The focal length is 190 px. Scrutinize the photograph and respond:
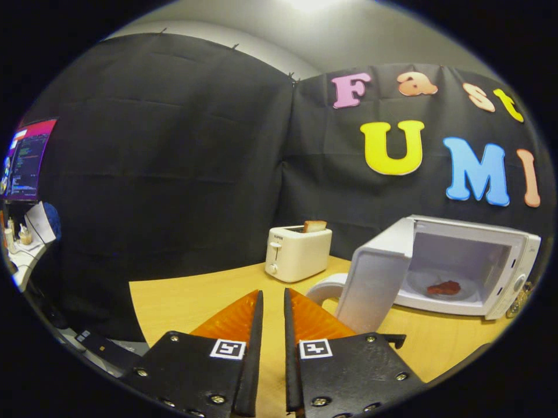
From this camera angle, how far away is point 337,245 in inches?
32.23

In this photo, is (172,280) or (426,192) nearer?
(172,280)

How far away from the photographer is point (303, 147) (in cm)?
97.8

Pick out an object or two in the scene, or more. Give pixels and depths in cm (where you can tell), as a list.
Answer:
- white toaster (297, 252): 47.6 cm
- food (444, 287)
- pale round plate (417, 281)
- wooden table (174, 301): 31.2 cm
- cluttered desk (19, 260)
- lit monitor (28, 159)

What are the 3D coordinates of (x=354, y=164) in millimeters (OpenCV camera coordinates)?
(345, -237, 808)

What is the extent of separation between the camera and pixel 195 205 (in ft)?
2.42

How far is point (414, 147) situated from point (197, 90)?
1.00 metres

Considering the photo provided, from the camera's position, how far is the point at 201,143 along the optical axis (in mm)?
723

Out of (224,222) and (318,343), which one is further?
(224,222)

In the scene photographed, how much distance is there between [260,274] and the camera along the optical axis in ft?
1.77

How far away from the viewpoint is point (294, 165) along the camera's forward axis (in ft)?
3.29

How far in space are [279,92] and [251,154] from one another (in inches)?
21.16

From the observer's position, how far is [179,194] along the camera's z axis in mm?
689

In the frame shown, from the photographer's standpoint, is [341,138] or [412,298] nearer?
[412,298]

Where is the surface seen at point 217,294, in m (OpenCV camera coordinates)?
(-0.145, 0.227, 0.385)

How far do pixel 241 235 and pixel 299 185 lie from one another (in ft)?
1.34

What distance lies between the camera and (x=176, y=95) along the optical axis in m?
0.59

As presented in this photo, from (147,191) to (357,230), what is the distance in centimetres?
87.7
